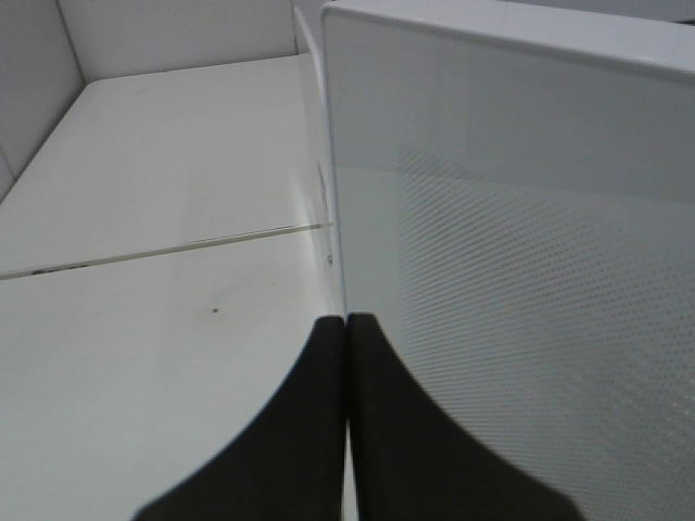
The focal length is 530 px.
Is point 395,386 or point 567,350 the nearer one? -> point 395,386
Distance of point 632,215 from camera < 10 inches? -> yes
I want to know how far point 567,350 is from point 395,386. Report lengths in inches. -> 4.5 inches
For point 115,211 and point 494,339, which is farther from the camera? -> point 115,211
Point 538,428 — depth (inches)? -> 8.1 inches
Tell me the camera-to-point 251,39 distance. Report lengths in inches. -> 39.7 inches
